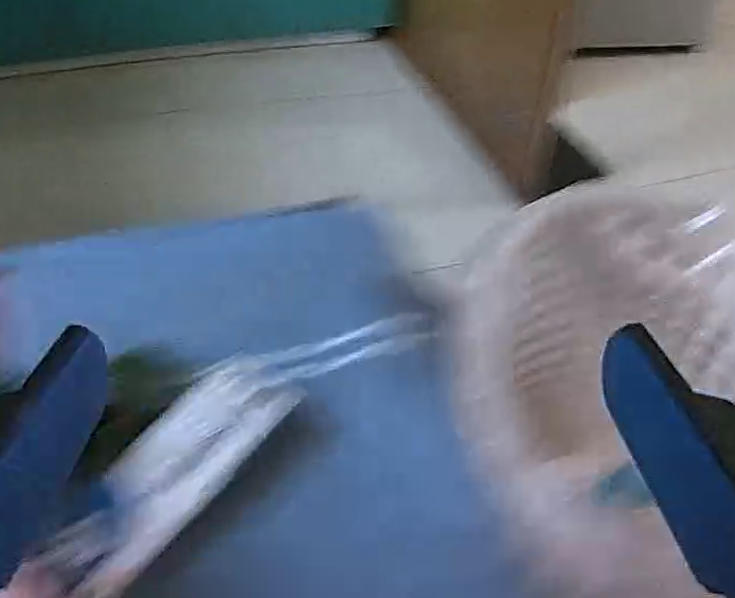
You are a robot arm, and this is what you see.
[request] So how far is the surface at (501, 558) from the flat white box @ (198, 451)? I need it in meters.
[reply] 0.139
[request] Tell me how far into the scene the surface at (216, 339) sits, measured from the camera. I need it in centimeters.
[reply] 34.5
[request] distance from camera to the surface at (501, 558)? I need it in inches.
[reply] 10.5
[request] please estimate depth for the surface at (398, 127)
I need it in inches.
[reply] 53.7
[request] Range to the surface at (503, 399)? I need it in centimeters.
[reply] 27.0
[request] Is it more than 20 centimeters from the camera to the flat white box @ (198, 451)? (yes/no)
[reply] yes
